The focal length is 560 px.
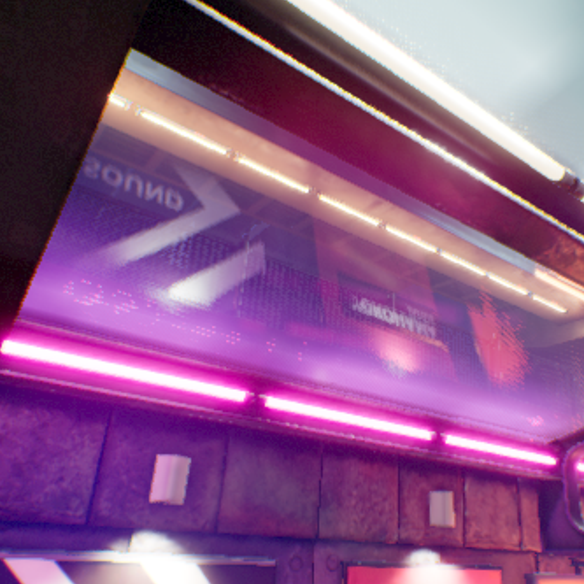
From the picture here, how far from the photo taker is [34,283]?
555 centimetres

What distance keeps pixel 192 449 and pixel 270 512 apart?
1.10 metres

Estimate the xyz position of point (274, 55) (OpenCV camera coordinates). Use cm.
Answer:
(-5, -86, 213)

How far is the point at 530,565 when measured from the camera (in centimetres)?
775

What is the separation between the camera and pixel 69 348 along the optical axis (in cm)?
453

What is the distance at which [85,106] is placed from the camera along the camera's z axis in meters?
1.46

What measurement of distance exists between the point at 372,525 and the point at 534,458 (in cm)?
230

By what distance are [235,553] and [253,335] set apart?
7.63ft

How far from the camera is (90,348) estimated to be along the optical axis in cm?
461

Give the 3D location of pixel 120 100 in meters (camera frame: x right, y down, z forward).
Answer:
(-3.74, -4.23, 13.46)

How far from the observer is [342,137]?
248cm

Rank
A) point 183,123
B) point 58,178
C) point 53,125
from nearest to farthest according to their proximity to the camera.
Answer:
point 53,125, point 58,178, point 183,123

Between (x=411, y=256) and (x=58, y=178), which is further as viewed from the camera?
(x=411, y=256)

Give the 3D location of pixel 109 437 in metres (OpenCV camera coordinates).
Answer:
(-1.65, 1.36, 5.37)

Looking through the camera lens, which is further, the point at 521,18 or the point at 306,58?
the point at 521,18

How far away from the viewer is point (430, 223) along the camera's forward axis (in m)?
16.5

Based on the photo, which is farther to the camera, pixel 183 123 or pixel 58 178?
pixel 183 123

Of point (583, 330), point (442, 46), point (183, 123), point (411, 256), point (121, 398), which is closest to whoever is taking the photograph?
point (121, 398)

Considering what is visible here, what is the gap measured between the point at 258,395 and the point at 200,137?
10.4 meters

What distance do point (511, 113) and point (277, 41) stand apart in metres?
11.4

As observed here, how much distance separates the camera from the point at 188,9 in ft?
6.59

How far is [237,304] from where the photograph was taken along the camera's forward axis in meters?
7.06

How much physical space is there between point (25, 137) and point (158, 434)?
4.50m
